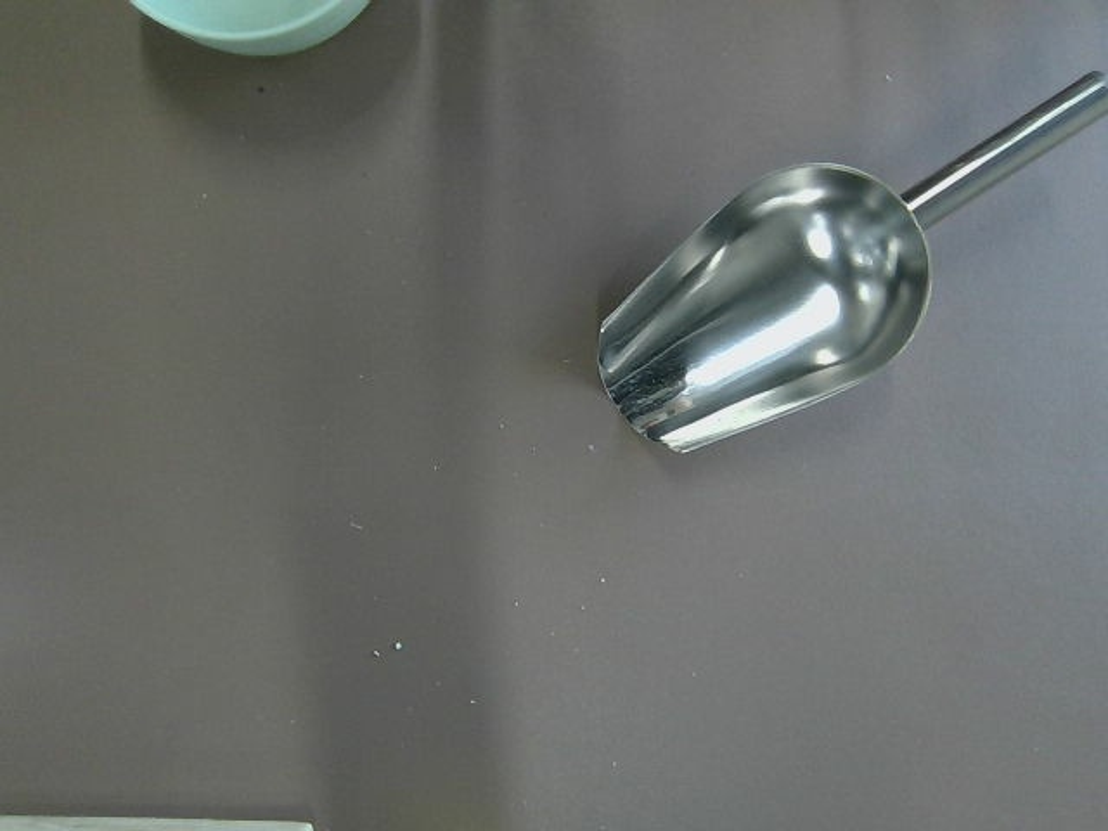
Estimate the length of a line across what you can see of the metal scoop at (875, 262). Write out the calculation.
True span ≈ 8.2 cm
Endpoints: (801, 166), (920, 319)
Span in pixels = √((920 − 801)² + (319 − 166)²) = 194 px
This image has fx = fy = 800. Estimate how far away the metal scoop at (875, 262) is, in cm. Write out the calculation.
Depth = focal length × true span / span in pixels = 800 × 8.2 / 194 = 33.8 cm
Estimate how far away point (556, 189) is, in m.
0.383
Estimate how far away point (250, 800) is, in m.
0.380
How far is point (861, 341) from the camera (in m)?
0.349
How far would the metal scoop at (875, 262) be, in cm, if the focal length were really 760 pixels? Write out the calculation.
Depth = focal length × true span / span in pixels = 760 × 8.2 / 194 = 32.1 cm
